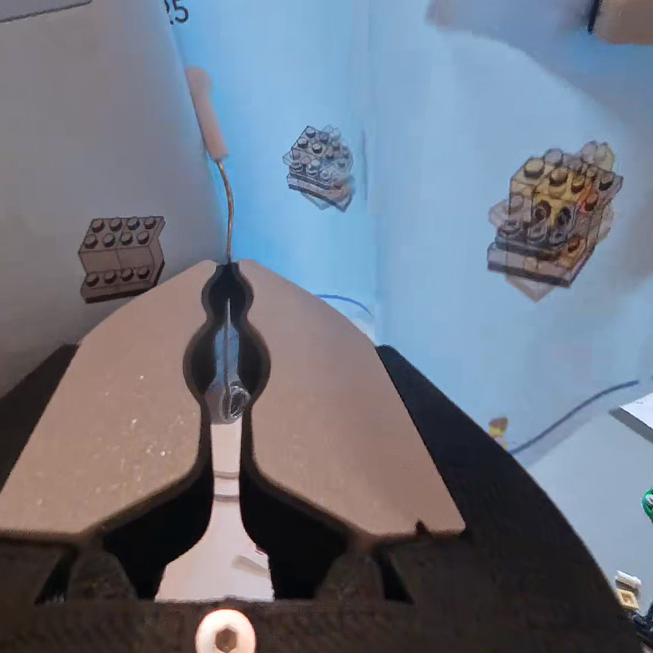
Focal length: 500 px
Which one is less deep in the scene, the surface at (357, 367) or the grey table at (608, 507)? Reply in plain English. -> Looking at the surface at (357, 367) and the grey table at (608, 507), the camera sits closer to the surface at (357, 367).
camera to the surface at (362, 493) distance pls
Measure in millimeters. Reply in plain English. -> The surface at (362, 493) has a depth from the camera of 73 mm.
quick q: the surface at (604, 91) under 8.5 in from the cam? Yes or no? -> yes
